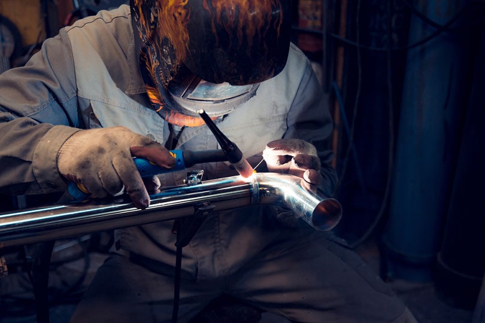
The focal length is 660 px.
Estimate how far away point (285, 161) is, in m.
1.20
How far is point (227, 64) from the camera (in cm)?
100.7
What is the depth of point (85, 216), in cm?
93.9
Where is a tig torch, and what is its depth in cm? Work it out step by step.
Location: (186, 160)
Endpoints: (67, 188), (236, 147)
Apparent size = sqrt((236 - 67)^2 + (188 - 147)^2) = 174 px
Physical size: about 25.7 cm
Distance from the camera = focal length * physical size / apparent size = 660 * 25.7 / 174 = 97.5 cm
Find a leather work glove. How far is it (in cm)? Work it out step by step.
Location: (110, 161)
Endpoints: (57, 157), (172, 166)
Apparent size = sqrt((172 - 57)^2 + (166 - 157)^2) = 115 px
Physical size: about 16.8 cm
Distance from the camera = focal length * physical size / apparent size = 660 * 16.8 / 115 = 96.4 cm
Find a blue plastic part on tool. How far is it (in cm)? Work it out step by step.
Location: (142, 169)
Endpoints: (69, 193), (182, 157)
Apparent size = sqrt((182 - 69)^2 + (193 - 157)^2) = 119 px
Physical size: about 17.6 cm
Distance from the camera = focal length * physical size / apparent size = 660 * 17.6 / 119 = 97.6 cm
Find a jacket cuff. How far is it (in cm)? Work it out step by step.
Location: (50, 159)
Endpoints: (44, 193), (57, 125)
Apparent size = sqrt((57 - 44)^2 + (193 - 125)^2) = 69 px
Physical size: about 10.5 cm
Distance from the camera = focal length * physical size / apparent size = 660 * 10.5 / 69 = 100.4 cm
